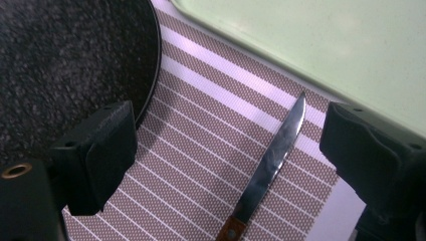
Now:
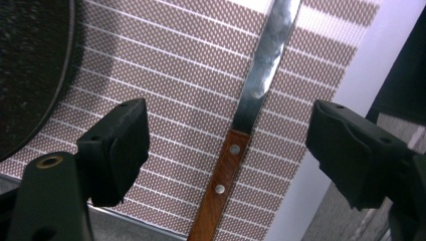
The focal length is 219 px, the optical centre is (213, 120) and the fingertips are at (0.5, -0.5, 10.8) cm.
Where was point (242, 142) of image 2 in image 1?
[239, 229]
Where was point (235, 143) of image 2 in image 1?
[232, 228]
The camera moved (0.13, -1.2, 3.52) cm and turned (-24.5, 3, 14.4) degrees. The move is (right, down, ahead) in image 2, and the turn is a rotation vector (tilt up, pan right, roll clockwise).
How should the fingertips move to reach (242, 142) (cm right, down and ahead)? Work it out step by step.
In image 1: (239, 229)
Lens distortion: small
With the camera's turn undone = (239, 229) rotated by (24.5, -3, -14.4) degrees = (238, 121)
Shift in y = 121 − 142 = -21 px
Pixels from centre = 121 − 120 = 1 px
Depth = (focal length × move down − pixels from centre × move ahead) / shift = (219 × (-1.2) − 1 × 3.52) / (-21) = (-262.8 − 3.52) / (-21) = -266.32 / (-21) = 12.7 cm
Right of the camera = (x − centre x) × depth / focal length = (242 − 213) × 12.7 / 219 = 1.7 cm
Down from the camera = (y − centre y) × depth / focal length = (142 − 120) × 12.7 / 219 = 1.3 cm
From the fingertips = (right, down, depth) − fingertips = (1.7, 1.3, 12.7) − (0.5, -0.5, 10.8) = (1.2, 1.8, 1.9) cm
If I closed now, would that point be between the fingertips? no
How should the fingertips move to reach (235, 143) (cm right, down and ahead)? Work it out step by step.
In image 1: (232, 228)
Lens distortion: small
With the camera's turn undone = (232, 228) rotated by (24.5, -3, -14.4) degrees = (232, 122)
Shift in y = 122 − 143 = -21 px
Pixels from centre = 122 − 120 = 2 px
Depth = (focal length × move down − pixels from centre × move ahead) / shift = (219 × (-1.2) − 2 × 3.52) / (-21) = (-262.8 − 7.04) / (-21) = -269.84 / (-21) = 12.8 cm
Right of the camera = (x − centre x) × depth / focal length = (235 − 213) × 12.8 / 219 = 1.3 cm
Down from the camera = (y − centre y) × depth / focal length = (143 − 120) × 12.8 / 219 = 1.3 cm
From the fingertips = (right, down, depth) − fingertips = (1.3, 1.3, 12.8) − (0.5, -0.5, 10.8) = (0.8, 1.8, 2.0) cm
If I closed now, would that point be between the fingertips? no
